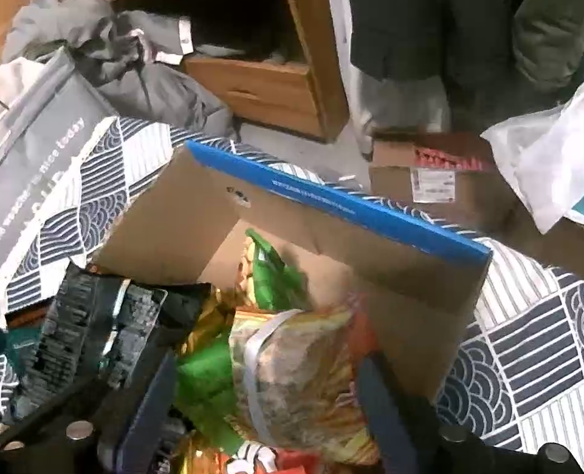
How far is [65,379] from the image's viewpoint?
14.9 cm

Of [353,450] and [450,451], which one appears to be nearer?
[450,451]

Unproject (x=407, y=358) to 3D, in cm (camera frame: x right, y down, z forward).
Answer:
(8.8, 9.0, 26.3)

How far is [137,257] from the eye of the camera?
10.64 inches

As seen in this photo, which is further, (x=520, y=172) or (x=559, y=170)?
(x=520, y=172)

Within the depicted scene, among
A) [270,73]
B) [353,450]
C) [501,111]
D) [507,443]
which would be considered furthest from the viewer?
[270,73]

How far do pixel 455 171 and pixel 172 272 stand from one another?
47.6cm

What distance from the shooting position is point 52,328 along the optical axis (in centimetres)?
15.9

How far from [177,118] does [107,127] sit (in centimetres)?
32.2

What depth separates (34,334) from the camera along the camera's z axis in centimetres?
16.9

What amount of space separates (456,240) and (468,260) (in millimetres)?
18

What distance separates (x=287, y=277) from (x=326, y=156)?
0.641m

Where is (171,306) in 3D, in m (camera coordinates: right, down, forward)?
(-0.057, 0.033, 0.169)

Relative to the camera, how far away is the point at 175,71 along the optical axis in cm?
82.5

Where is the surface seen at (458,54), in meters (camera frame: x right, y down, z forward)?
(0.205, -0.224, 0.388)

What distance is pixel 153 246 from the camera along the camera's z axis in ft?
0.922

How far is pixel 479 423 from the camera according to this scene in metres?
0.216

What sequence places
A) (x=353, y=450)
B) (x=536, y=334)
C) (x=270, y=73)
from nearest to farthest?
1. (x=353, y=450)
2. (x=536, y=334)
3. (x=270, y=73)

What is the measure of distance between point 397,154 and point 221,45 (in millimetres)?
511

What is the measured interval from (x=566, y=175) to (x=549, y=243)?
0.494 ft

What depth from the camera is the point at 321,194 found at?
0.737 ft

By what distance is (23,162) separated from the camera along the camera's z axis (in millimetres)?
425

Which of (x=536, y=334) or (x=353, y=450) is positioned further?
(x=536, y=334)
